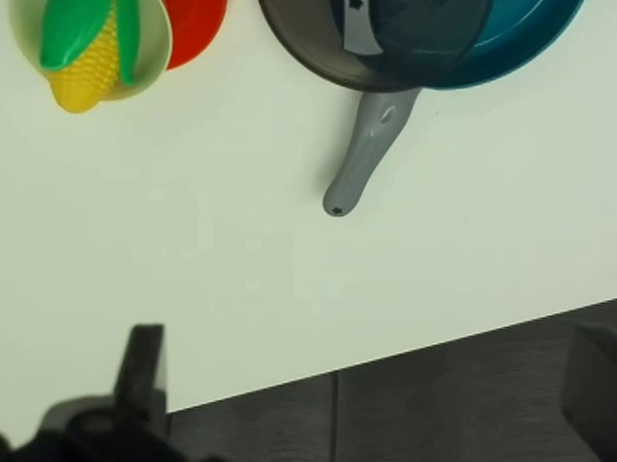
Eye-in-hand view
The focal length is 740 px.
Q1. What is the depth value of the pale cup at pixel (x=31, y=11) (cm)? Digits only.
A1. 34.3

Q2. Tell me how far into the scene point (x=603, y=132) sits, measured from the camera. Measure in cm. Digits only.
A2. 43.2

Q3. Estimate the real-world distance between the lid at pixel (x=420, y=7) and the pale cup at pixel (x=31, y=11). Measure in cm. Digits only.
A3. 18.3

Q4. Depth of the lid at pixel (x=420, y=7) from the viewer (cm)? Digits only.
A4. 35.8

Q5. Depth to point (x=420, y=440), please. Measure in cm. Digits only.
A5. 86.1

